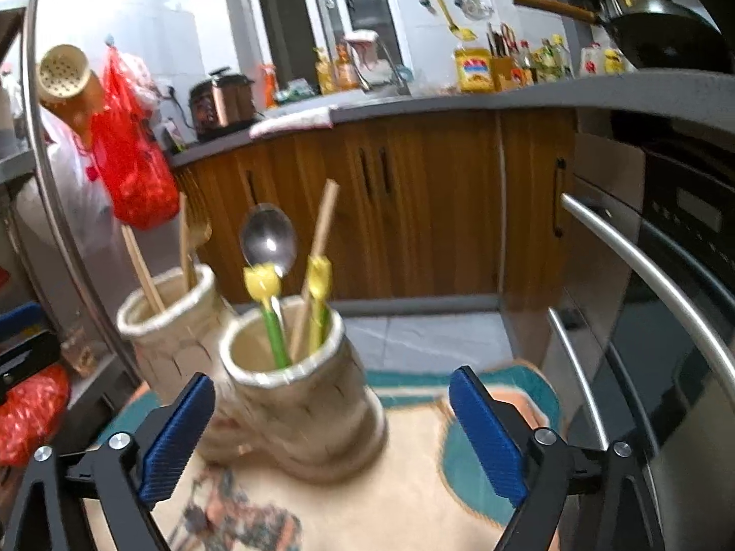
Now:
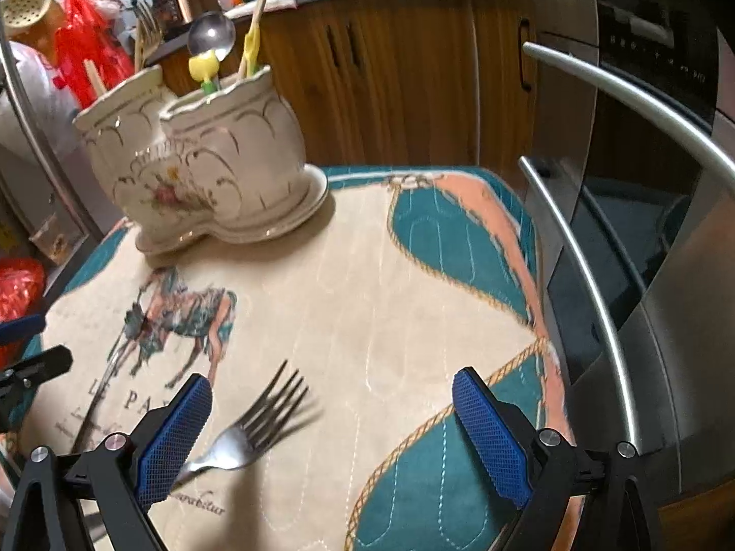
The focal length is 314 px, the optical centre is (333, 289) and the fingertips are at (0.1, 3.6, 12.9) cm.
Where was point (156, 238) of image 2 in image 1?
[212, 442]
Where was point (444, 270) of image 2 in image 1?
[485, 512]
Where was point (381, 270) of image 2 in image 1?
[432, 508]
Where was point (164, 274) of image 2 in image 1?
[220, 474]
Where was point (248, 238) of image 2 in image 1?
[309, 473]
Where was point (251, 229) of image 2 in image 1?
[311, 465]
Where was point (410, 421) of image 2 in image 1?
out of view
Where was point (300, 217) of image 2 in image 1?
[360, 459]
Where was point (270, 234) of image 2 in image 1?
[332, 473]
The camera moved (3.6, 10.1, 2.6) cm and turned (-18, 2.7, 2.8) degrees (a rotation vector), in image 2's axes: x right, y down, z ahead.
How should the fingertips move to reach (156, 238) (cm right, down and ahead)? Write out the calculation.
In image 1: (212, 442)
Lens distortion: too large to triangulate
Depth by eye ≈ 23.1 cm
Right of the camera ≈ -14.9 cm
Down from the camera ≈ -4.2 cm
From the fingertips = (right, down, depth) - fingertips = (-14.9, -4.2, 23.1) - (0.1, 3.6, 12.9) = (-15.0, -7.8, 10.2) cm
Between the fingers? no
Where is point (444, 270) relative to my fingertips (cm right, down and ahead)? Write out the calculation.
In image 1: (485, 512)
Lens distortion: too large to triangulate
Depth by eye ≈ 17.3 cm
Right of the camera ≈ 6.4 cm
Down from the camera ≈ -1.1 cm
From the fingertips = (right, down, depth) - fingertips = (6.4, -1.1, 17.3) - (0.1, 3.6, 12.9) = (6.3, -4.7, 4.4) cm
Between the fingers? no
